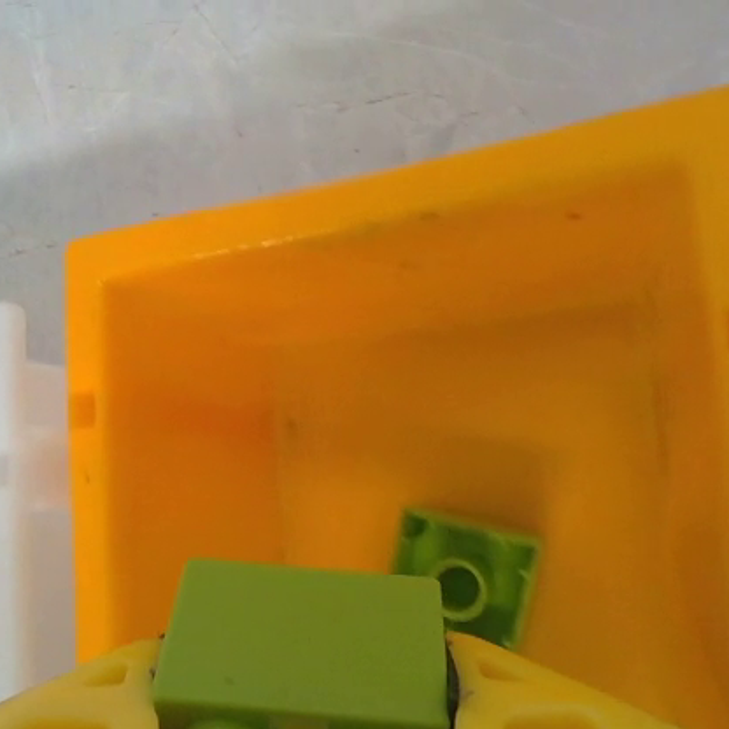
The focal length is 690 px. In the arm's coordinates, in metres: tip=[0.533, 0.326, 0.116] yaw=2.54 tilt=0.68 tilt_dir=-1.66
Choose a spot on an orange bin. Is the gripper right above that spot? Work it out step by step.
Orange bin: pixel (721, 351)
Going straight down, the gripper lands at: (434, 598)
Error right in the image ≈ 0.055 m
Error up in the image ≈ 0.044 m
Image right, in the arm's axes = (cos(yaw), sin(yaw)) = (cos(2.54), sin(2.54)) = (-0.824, 0.566)
Image up, in the arm's axes = (-sin(yaw), cos(yaw)) = (-0.566, -0.824)
Move = error right × image right + error up × image up = 0.055 × (-0.824, 0.566) + 0.044 × (-0.566, -0.824) = (-0.070, -0.005) m
Goal = tip + move = (0.533, 0.326) + (-0.070, -0.005) = (0.463, 0.321) m
Length of the move = √((-0.070)² + (-0.005)²) = 0.070 m
Lined up (within 0.02 m)? 0.070 ≥ 0.02, so no
